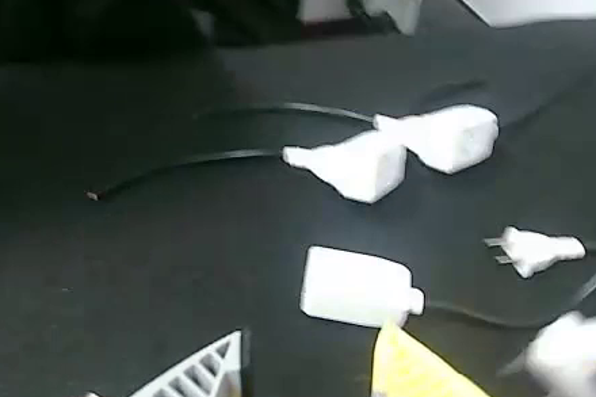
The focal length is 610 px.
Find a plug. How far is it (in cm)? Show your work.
Location: (531, 251)
Opposite edges: (529, 276), (537, 233)
Size in pixels = √((537 − 529)² + (276 − 233)²) = 44 px
Real size ≈ 2.4 cm
Distance from the camera = focal length × real size / size in pixels = 610 × 2.4 / 44 = 33.3 cm
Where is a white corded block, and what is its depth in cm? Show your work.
Location: (350, 287)
Opposite edges: (304, 279), (423, 300)
Size in pixels = √((423 − 304)² + (300 − 279)²) = 121 px
Real size ≈ 5.9 cm
Distance from the camera = focal length × real size / size in pixels = 610 × 5.9 / 121 = 29.7 cm
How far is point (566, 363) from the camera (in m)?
0.149
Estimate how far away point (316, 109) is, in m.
0.413
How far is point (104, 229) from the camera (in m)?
0.338
